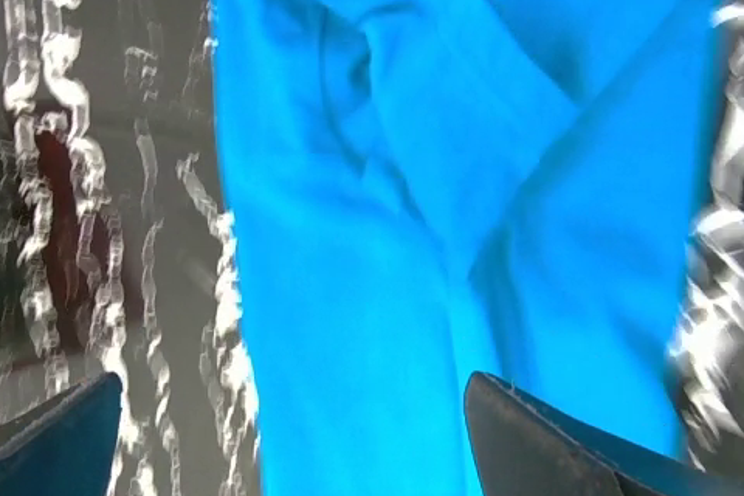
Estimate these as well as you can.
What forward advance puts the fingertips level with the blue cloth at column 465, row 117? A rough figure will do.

14 cm or so.

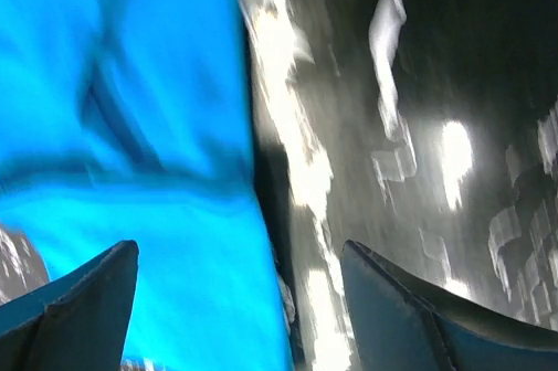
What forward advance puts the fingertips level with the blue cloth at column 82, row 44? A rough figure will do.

11 cm or so.

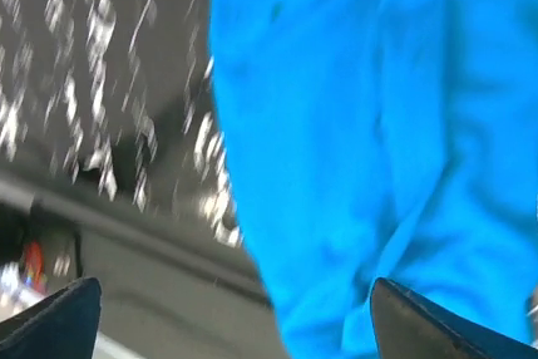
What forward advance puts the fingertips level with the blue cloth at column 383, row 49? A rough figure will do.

16 cm or so.

